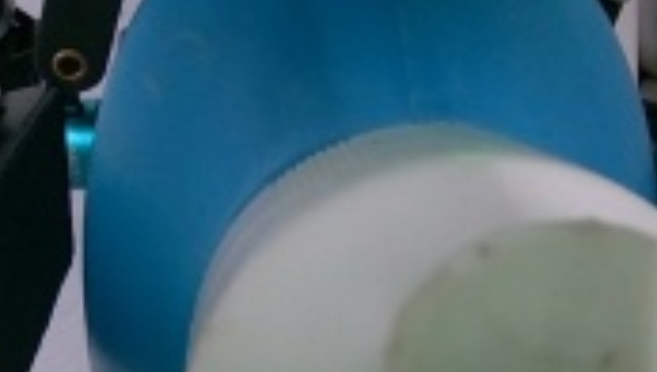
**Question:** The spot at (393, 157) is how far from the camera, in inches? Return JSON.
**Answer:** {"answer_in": 2.5}

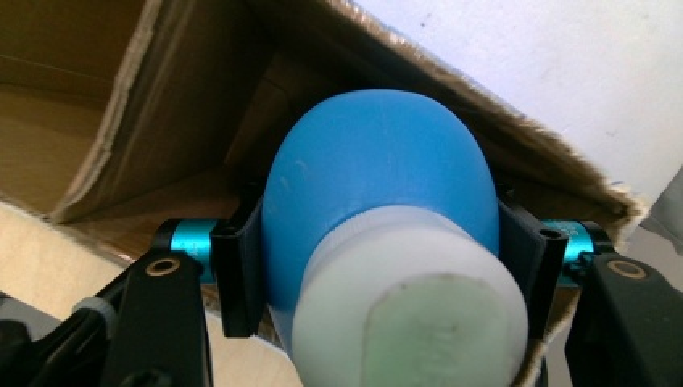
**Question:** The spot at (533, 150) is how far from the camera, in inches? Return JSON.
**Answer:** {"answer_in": 4.2}

